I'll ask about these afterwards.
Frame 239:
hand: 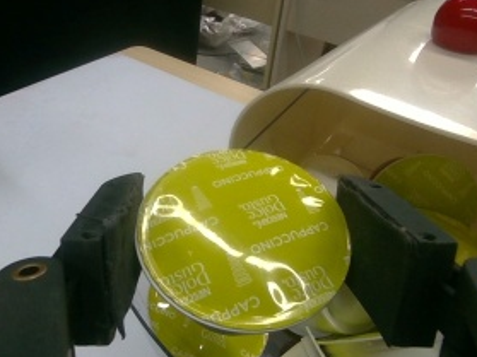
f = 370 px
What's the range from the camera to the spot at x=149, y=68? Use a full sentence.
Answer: The distance between the lens and the spot at x=149, y=68 is 58.6 centimetres.
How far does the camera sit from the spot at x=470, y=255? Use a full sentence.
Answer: The estimated depth of the spot at x=470, y=255 from the camera is 17.1 centimetres.
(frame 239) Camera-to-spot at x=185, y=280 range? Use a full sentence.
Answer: Measured from the camera, the spot at x=185, y=280 is 7.3 centimetres away.
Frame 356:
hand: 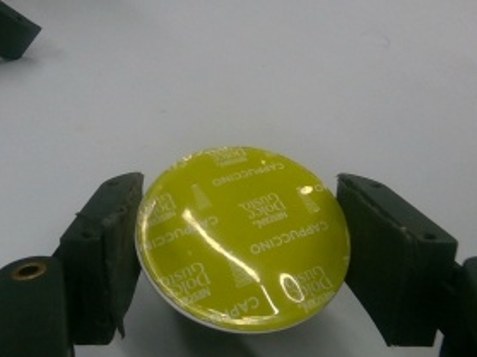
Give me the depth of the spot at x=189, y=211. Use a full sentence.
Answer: The estimated depth of the spot at x=189, y=211 from the camera is 7.8 centimetres.
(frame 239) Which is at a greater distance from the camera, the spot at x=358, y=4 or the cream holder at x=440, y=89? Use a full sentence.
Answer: When the spot at x=358, y=4 and the cream holder at x=440, y=89 are compared by camera distance, the farther is the spot at x=358, y=4.
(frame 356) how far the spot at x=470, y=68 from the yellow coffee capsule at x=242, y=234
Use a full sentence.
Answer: The spot at x=470, y=68 and the yellow coffee capsule at x=242, y=234 sit about 20.8 centimetres from each other.
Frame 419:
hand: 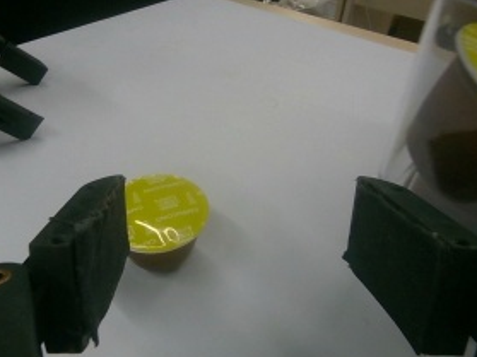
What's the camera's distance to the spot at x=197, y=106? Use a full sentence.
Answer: In this image, the depth of the spot at x=197, y=106 is roughly 32.4 centimetres.
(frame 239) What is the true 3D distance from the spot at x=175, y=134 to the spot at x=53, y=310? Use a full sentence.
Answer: From the spot at x=175, y=134 to the spot at x=53, y=310 it is 41.7 centimetres.
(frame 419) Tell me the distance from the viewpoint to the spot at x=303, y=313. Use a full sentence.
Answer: The distance from the camera to the spot at x=303, y=313 is 18.8 centimetres.
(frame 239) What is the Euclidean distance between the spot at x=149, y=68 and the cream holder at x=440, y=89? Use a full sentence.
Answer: The distance from the spot at x=149, y=68 to the cream holder at x=440, y=89 is 52.0 centimetres.
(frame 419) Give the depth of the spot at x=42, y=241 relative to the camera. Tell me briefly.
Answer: The depth at the spot at x=42, y=241 is 6.5 centimetres.
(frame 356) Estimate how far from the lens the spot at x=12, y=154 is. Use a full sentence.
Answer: The spot at x=12, y=154 lies at roughly 14.2 centimetres from the camera.
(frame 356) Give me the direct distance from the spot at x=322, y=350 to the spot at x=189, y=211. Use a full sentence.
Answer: distance from the spot at x=322, y=350 to the spot at x=189, y=211 is roughly 6.5 centimetres
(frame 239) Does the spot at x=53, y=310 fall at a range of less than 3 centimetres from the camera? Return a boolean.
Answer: false
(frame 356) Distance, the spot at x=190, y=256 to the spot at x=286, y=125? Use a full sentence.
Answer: The 3D distance between the spot at x=190, y=256 and the spot at x=286, y=125 comes to 11.2 centimetres.
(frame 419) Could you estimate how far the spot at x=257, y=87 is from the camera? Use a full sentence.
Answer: Looking through the camera, the spot at x=257, y=87 is about 35.5 centimetres away.
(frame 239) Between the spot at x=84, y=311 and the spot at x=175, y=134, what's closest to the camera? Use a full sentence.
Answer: Of the spot at x=175, y=134 and the spot at x=84, y=311, the one nearer the lens is the spot at x=84, y=311.
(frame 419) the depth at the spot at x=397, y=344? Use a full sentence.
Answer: Seen from the camera, the spot at x=397, y=344 lies at a depth of 18.0 centimetres.
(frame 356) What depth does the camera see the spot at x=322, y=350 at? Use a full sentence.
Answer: The spot at x=322, y=350 appears at a camera distance of 11.1 centimetres.
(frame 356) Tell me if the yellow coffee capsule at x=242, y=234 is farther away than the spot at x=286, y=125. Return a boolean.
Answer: false
